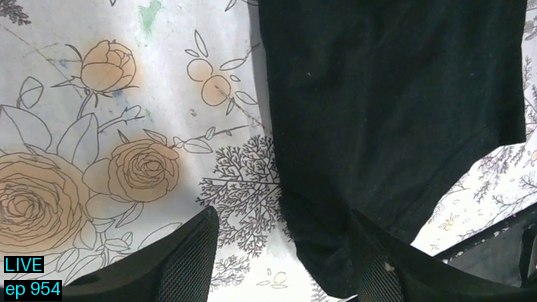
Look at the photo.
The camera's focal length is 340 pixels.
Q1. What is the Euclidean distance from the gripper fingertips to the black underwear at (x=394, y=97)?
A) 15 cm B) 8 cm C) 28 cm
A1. B

